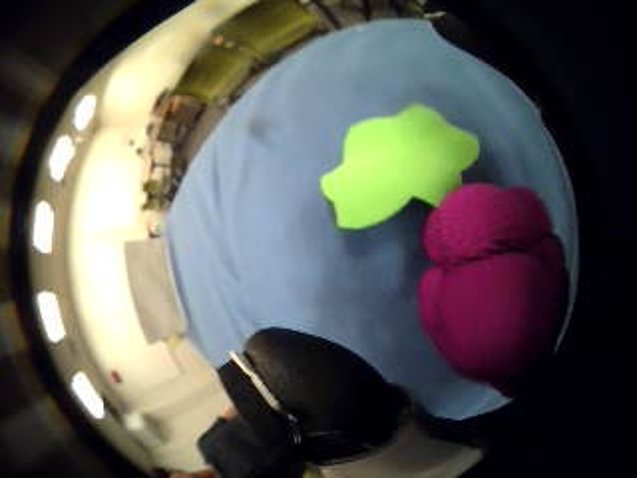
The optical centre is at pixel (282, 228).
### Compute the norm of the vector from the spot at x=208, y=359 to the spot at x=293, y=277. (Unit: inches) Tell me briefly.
Close to 17.1 in.

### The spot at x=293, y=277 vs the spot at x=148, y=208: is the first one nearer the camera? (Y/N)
Y

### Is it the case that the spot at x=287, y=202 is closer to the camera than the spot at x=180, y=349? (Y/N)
Y

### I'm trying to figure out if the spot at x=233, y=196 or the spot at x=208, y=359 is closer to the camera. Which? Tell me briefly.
Should be the spot at x=233, y=196.

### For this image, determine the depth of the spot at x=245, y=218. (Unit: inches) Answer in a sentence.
Its depth is about 6.6 in.

